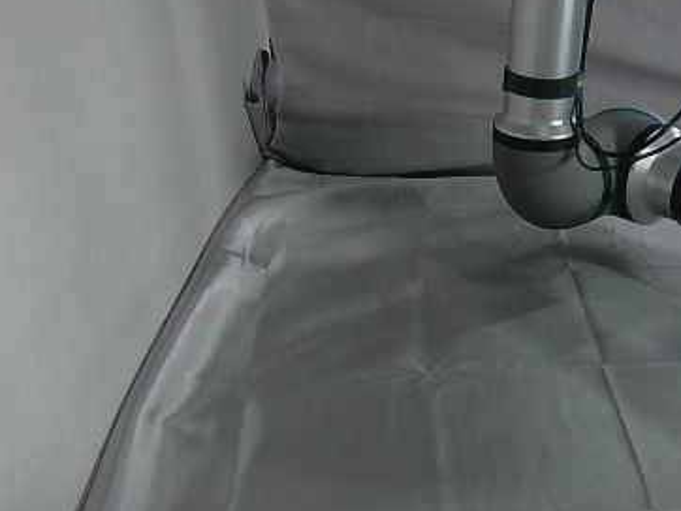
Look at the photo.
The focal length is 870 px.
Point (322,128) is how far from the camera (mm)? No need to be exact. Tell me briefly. Looking through the camera, point (322,128) is about 1406 mm away.
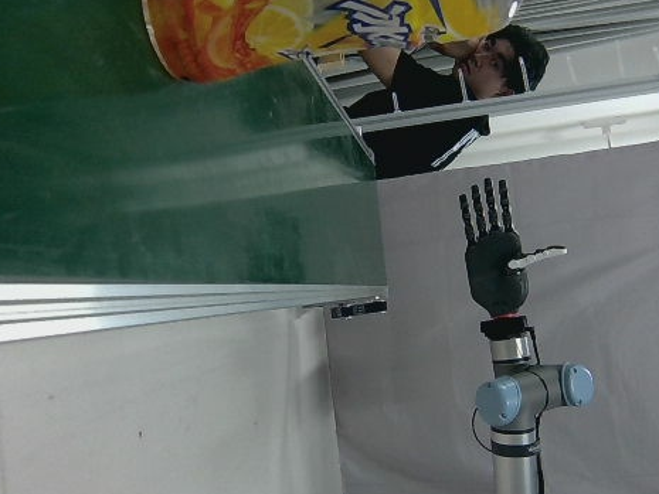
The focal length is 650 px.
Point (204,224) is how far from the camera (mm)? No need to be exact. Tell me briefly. Looking through the camera, point (204,224) is about 379 mm away.
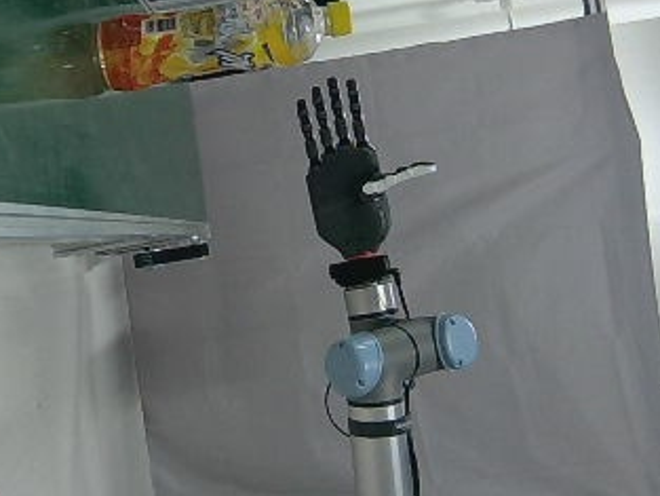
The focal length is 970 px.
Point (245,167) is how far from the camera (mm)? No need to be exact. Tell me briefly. Looking through the camera, point (245,167) is about 1746 mm away.
